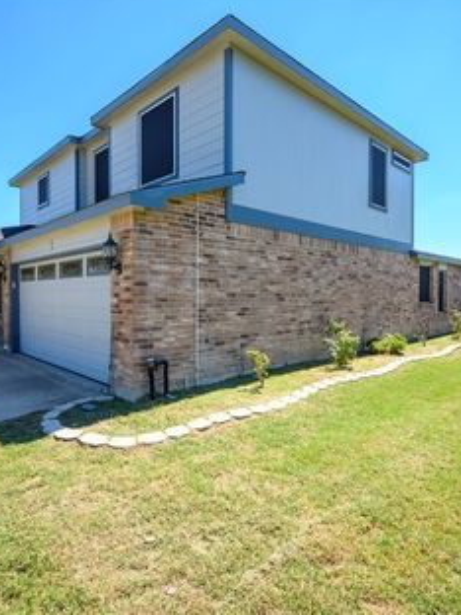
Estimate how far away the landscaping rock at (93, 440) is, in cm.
448.4
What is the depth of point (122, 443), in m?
4.355
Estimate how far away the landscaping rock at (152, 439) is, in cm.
443.8
